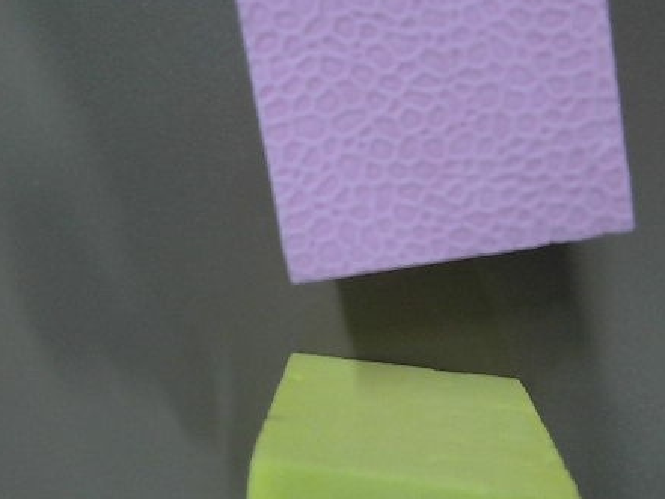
(1) How far are the yellow block at 404,483 and the pink-lilac block at 436,122 from each other? Report lengths in cm.
Solution: ~6.6 centimetres
(2) Taking depth into account, what's the distance between pixel 0,67 and pixel 632,70? Report lengths in cm.
Solution: ~16.5 centimetres
(3) What is the true 3D distance from pixel 260,142 to pixel 150,33? Report lengths in cm.
Solution: ~4.0 centimetres
(4) Pixel 41,214 is how far from pixel 260,82? Report lengths in cm.
Solution: ~10.0 centimetres
(5) Depth estimate for pixel 260,142, please. Report lengths in cm.
Solution: ~18.4 centimetres
